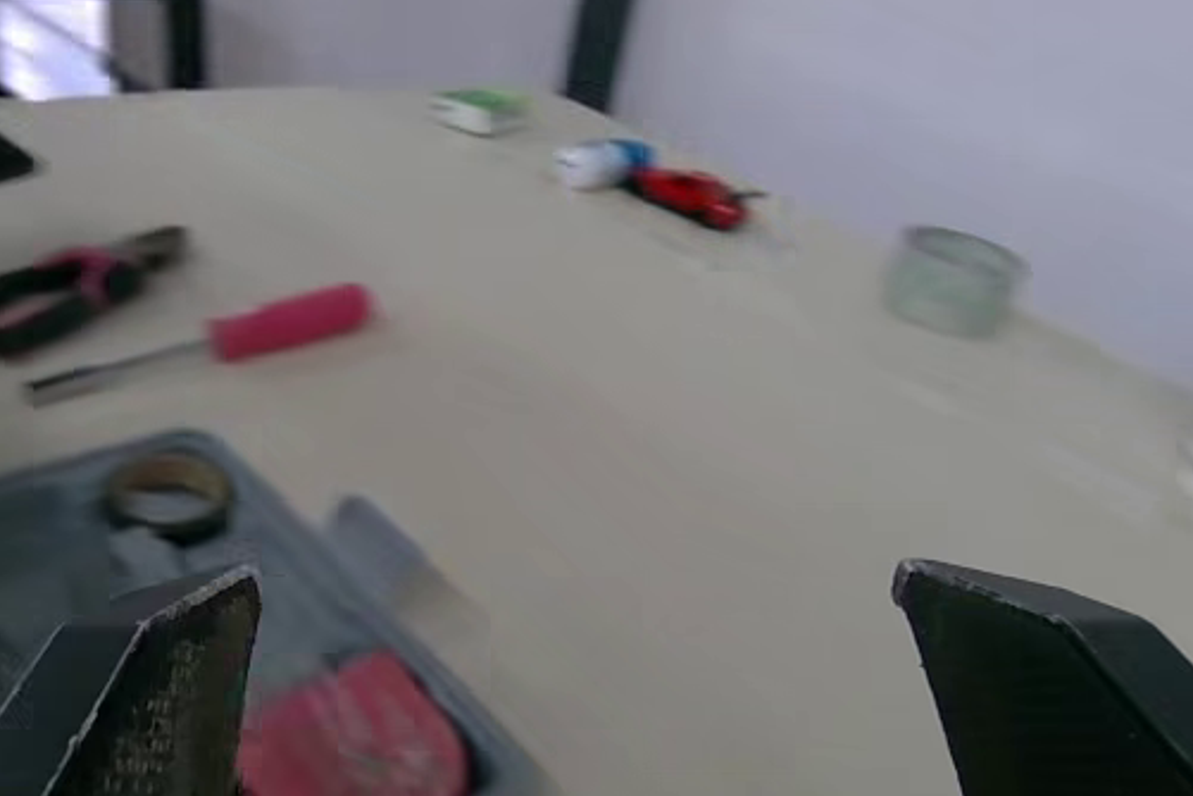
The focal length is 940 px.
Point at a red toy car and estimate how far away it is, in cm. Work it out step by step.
Location: (691, 199)
Opposite edges: (641, 171), (745, 217)
Size in the image = sqrt((745 - 641)^2 + (217 - 171)^2) = 114 px
Physical size: about 8.4 cm
Depth = focal length * physical size / size in the image = 940 * 8.4 / 114 = 69.3 cm
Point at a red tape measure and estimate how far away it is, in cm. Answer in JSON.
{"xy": [341, 778], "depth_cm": 24.0}
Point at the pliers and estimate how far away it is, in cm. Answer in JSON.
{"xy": [51, 284], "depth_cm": 44.7}
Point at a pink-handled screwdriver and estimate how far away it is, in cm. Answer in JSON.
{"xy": [215, 330], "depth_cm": 41.6}
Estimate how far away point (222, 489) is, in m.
0.330
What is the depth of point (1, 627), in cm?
27.0
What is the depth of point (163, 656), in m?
0.075
